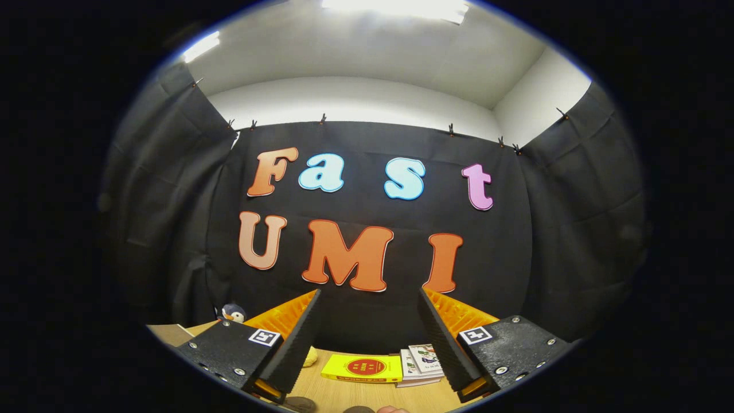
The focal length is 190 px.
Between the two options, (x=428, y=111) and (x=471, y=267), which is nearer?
(x=471, y=267)

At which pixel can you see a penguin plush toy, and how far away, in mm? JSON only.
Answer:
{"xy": [233, 312], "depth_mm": 465}

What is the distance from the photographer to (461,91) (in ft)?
6.241

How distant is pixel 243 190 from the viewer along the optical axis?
918mm

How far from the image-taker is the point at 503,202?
0.894 meters

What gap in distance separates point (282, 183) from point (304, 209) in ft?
0.768

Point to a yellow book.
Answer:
[362,368]

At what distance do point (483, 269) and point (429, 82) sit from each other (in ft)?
8.668

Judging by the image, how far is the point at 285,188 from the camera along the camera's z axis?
90.9 centimetres

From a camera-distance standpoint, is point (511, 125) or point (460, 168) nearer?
point (460, 168)

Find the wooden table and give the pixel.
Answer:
(344, 396)

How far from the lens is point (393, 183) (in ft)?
2.952

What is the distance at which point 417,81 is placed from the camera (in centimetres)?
191.3

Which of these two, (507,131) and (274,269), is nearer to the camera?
(274,269)

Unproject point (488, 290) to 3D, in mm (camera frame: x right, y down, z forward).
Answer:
(571, 438, 744)

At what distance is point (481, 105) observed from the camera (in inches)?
79.96

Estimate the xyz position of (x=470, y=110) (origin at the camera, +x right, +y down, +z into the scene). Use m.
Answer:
(1.322, -1.622, 1.962)

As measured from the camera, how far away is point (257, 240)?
0.821 meters

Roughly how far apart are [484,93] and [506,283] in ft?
9.052

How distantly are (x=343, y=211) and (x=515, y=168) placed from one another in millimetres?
1139
